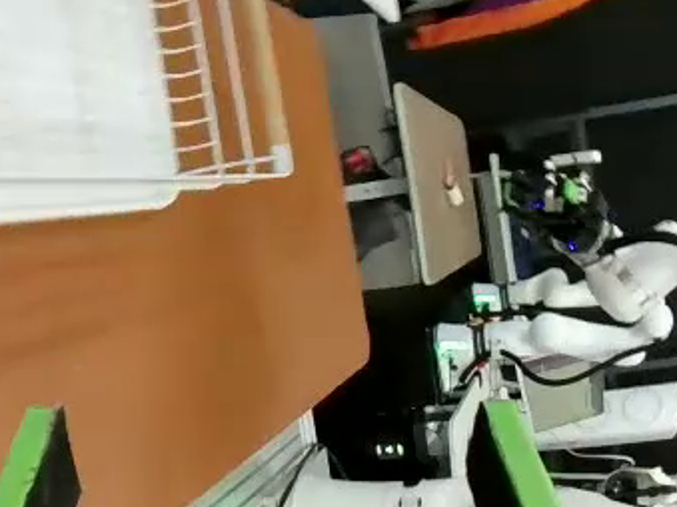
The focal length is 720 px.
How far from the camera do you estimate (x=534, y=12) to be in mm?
3172

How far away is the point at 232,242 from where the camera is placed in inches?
32.02

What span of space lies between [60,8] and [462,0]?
2.998 metres

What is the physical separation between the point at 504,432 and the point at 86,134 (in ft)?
1.708

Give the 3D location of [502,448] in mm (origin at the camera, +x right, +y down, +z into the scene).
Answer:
(34, 40, 143)

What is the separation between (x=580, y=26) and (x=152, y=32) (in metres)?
4.340

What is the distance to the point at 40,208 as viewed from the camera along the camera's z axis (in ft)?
1.694

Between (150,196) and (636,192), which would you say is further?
(636,192)

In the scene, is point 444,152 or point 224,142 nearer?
point 224,142

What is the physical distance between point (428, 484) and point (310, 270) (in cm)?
37.0

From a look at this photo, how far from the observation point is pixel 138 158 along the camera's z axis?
25.81 inches

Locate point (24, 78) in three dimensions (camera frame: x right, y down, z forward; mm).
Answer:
(-243, -136, 516)

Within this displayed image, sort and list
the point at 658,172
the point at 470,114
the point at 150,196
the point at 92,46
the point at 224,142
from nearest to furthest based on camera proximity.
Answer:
the point at 92,46
the point at 150,196
the point at 224,142
the point at 658,172
the point at 470,114

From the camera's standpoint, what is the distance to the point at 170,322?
0.670 m

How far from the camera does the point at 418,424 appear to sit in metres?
2.271

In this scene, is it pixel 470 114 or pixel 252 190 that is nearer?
pixel 252 190

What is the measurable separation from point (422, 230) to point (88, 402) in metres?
1.526

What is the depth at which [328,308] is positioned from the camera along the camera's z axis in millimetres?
1068

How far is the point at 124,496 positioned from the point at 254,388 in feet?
0.876

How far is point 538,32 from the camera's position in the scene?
14.887 ft

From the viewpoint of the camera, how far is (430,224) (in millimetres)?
2099

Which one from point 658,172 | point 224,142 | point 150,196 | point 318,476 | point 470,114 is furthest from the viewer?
point 470,114

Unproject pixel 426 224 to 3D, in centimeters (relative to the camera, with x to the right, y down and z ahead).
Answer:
(24.9, -8.0, 203.6)
